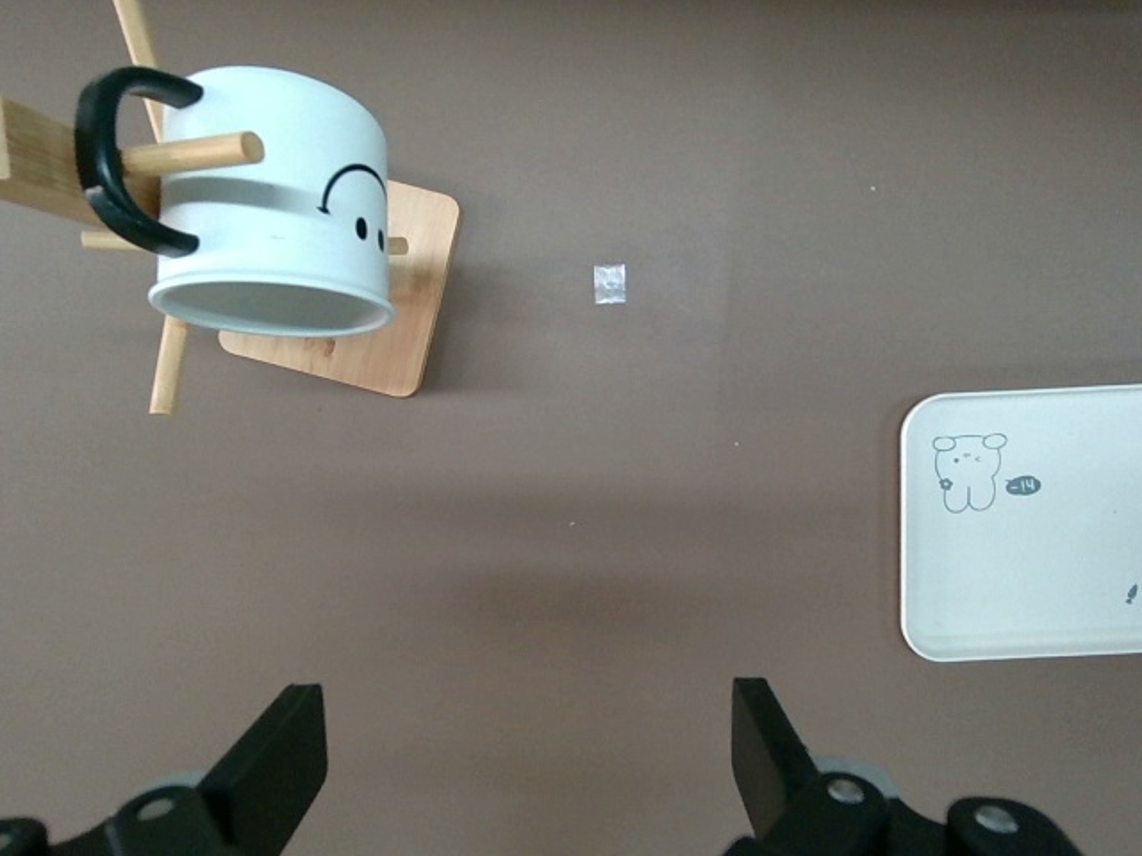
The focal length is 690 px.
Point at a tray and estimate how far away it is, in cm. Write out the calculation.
Pixel: (1021, 482)
Endpoints: (1021, 391), (1021, 657)
Span in pixels = 657 − 391 = 266 px
Real span ≈ 22.0 cm
Depth = focal length × real span ÷ span in pixels = 690 × 22.0 ÷ 266 = 57.1 cm
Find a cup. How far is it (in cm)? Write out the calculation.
Pixel: (272, 248)
Endpoints: (88, 201), (386, 201)
Span in pixels = 386 − 88 = 298 px
Real span ≈ 10.6 cm
Depth = focal length × real span ÷ span in pixels = 690 × 10.6 ÷ 298 = 24.5 cm
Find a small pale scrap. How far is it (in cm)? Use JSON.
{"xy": [609, 275], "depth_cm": 54.1}
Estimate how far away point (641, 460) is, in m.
0.56
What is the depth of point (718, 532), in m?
0.56
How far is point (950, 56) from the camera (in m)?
0.52
